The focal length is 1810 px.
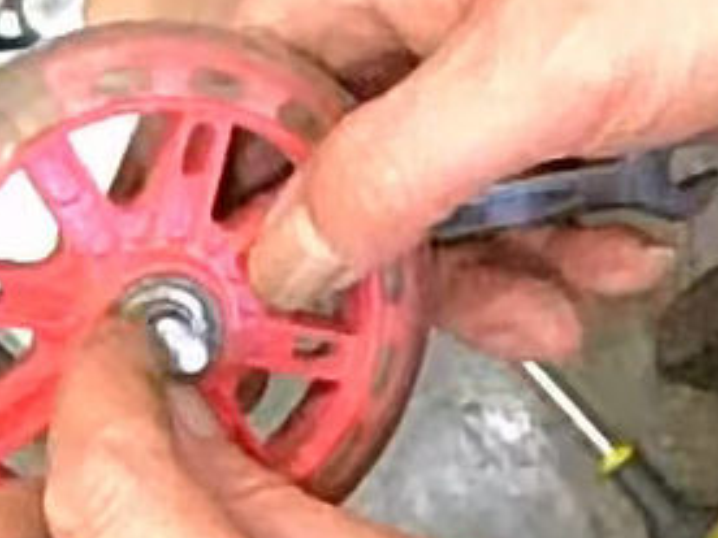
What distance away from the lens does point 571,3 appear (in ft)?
0.968

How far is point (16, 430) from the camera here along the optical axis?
318 millimetres

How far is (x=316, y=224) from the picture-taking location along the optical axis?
0.310 meters

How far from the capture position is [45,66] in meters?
0.305

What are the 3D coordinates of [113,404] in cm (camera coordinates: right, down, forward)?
(-3.7, 2.1, 27.5)

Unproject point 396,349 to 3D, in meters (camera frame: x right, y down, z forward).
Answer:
(0.007, 0.015, 0.341)

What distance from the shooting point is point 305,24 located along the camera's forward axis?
0.324 meters

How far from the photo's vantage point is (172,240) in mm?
322

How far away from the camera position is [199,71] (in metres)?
0.313

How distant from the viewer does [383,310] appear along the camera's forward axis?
0.337 meters

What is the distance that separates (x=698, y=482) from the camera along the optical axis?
0.725 meters
